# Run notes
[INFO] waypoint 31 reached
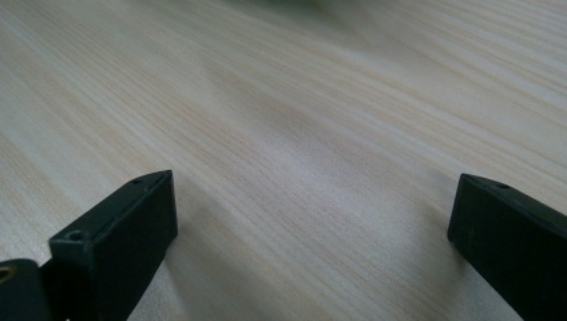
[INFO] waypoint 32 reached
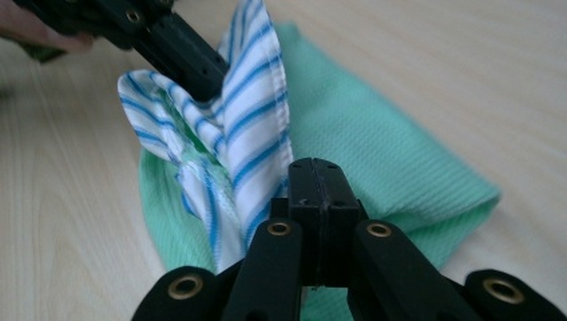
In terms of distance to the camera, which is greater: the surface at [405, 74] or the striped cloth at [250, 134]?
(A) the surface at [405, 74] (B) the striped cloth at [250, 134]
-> A
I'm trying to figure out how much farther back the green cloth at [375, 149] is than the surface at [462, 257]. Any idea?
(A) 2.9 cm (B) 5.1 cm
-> A
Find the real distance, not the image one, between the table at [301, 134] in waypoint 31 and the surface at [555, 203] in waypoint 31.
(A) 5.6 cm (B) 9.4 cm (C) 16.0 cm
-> B
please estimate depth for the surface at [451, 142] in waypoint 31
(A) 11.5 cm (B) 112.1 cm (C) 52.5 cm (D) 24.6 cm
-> A
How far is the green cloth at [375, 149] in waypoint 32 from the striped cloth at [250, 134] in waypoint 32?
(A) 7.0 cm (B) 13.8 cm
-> A
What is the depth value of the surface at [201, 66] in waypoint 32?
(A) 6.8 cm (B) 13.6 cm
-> B
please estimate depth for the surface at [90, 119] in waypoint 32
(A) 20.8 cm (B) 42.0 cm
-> A
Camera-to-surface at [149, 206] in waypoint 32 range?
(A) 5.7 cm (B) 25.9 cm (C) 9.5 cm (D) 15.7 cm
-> D
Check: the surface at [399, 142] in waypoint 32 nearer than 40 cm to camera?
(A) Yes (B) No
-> A
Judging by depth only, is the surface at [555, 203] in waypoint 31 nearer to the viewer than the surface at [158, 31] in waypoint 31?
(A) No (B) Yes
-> B
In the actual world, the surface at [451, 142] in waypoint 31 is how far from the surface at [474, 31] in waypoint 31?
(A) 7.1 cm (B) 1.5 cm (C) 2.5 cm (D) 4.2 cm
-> A
